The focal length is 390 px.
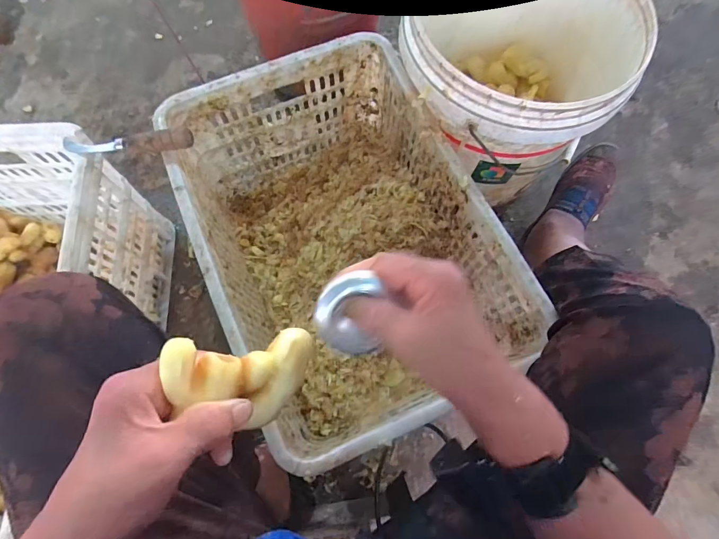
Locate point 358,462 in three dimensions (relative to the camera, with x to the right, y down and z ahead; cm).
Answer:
(-0.1, 33.9, 67.8)

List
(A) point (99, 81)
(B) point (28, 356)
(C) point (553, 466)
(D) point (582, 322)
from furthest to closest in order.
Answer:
(A) point (99, 81) → (D) point (582, 322) → (B) point (28, 356) → (C) point (553, 466)

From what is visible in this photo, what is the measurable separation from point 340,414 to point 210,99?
1.655 feet

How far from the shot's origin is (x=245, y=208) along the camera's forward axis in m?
0.768

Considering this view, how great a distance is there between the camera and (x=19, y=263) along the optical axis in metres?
0.698

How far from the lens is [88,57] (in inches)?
34.94

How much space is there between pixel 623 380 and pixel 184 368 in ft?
1.112

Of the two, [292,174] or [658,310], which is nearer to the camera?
[658,310]

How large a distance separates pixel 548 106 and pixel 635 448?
1.141 ft

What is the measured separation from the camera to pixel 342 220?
2.193ft

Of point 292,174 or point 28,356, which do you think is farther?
point 292,174

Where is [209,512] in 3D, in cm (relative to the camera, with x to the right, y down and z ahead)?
(-13.5, 21.9, 34.8)

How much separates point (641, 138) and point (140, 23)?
47.36 inches

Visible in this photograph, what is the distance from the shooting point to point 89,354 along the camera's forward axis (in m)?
0.329

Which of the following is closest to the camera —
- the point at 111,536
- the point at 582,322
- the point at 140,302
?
the point at 111,536

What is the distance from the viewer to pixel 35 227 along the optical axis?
70.4 centimetres

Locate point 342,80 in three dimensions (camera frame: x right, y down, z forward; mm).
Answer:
(-28, -303, 621)

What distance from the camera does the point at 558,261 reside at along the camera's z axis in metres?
0.564

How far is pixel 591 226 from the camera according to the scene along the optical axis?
2.674 feet

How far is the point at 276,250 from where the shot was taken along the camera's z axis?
722 mm

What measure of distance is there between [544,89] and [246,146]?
0.525m

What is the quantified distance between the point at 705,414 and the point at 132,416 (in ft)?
3.590

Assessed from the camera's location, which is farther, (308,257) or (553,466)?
(308,257)
